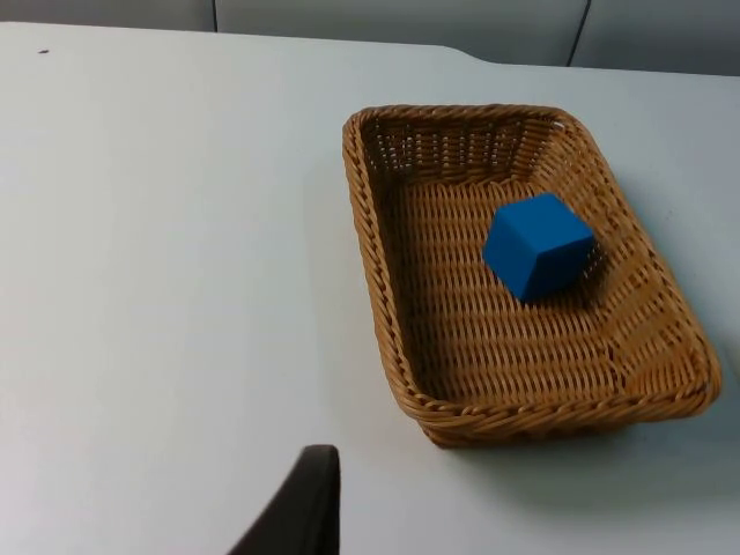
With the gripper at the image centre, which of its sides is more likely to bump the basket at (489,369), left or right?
Right

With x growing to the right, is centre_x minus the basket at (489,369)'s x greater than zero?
No

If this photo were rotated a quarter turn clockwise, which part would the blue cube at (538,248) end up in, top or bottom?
Bottom

